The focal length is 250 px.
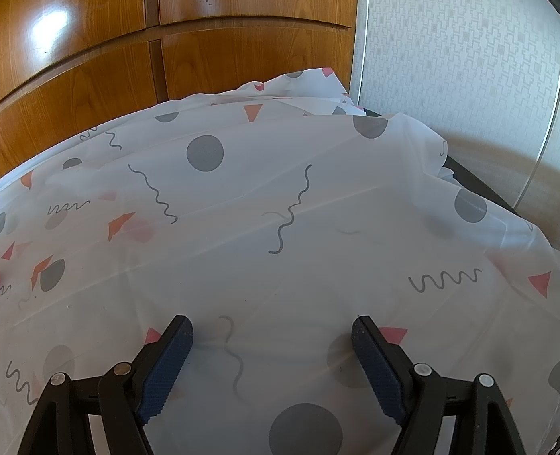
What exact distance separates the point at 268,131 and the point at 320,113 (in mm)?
151

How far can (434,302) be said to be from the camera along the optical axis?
0.404 feet

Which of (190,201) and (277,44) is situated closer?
(190,201)

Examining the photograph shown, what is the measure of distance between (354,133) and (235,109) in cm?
16.2

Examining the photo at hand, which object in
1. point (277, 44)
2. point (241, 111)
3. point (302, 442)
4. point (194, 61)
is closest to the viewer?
point (302, 442)

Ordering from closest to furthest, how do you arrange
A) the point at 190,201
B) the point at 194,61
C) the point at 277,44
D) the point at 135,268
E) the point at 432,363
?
the point at 432,363, the point at 135,268, the point at 190,201, the point at 194,61, the point at 277,44

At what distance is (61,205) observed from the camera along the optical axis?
0.19 metres

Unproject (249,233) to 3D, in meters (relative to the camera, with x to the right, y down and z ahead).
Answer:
(-0.020, 0.004, 0.158)

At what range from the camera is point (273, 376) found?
0.10 meters

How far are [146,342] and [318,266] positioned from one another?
10.4cm

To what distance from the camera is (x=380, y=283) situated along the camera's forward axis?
13.3 cm

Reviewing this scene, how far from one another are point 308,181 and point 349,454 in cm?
17.8

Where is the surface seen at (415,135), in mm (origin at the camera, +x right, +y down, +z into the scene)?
(113, -79, 174)

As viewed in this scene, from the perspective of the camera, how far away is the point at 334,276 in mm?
137

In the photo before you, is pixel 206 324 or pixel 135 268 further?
pixel 135 268

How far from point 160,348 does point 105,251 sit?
11.0 centimetres

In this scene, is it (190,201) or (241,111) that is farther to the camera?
(241,111)

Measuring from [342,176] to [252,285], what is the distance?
0.11 m

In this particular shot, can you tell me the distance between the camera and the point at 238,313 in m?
0.12

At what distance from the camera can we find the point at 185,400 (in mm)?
83

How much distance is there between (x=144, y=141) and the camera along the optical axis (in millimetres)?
235

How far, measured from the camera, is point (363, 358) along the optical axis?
0.09 metres

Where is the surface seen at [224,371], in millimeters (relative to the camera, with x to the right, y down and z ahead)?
(-25, 64, 95)
